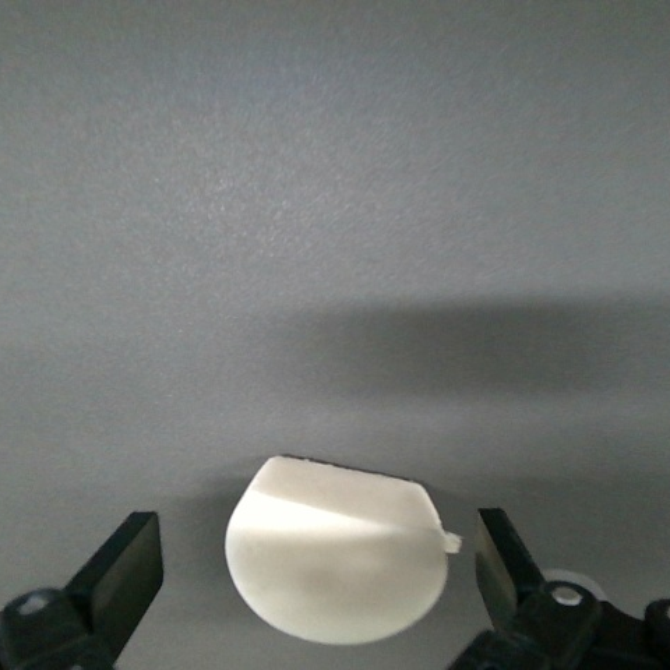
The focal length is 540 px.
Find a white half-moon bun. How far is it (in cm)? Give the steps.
Location: (335, 552)
Opposite edges: (227, 533), (445, 578)
Apparent size = √((445 − 227)² + (578 − 533)²) = 223 px
Physical size ≈ 6.5 cm
Distance = focal length × physical size / apparent size = 540 × 6.5 / 223 = 15.7 cm
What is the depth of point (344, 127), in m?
0.169
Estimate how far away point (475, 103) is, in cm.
16.5
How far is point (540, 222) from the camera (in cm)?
16.8
